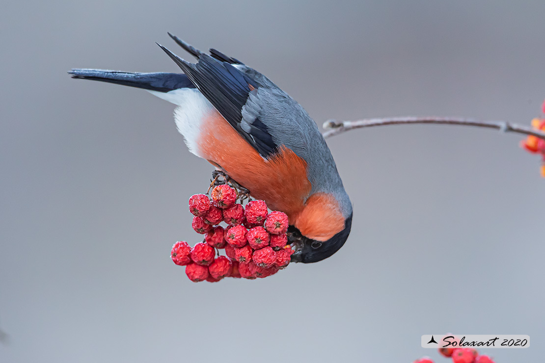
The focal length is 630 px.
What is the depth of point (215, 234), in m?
0.231
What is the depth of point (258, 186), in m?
0.261
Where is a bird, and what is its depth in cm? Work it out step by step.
Pixel: (253, 142)
Edges: (157, 43), (349, 230)
Size in the image = sqrt((349 - 157)^2 + (230 - 43)^2) = 268 px
Physical size ≈ 11.3 cm
Distance from the camera = focal length * physical size / size in the image = 630 * 11.3 / 268 = 26.6 cm
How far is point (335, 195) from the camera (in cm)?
26.4
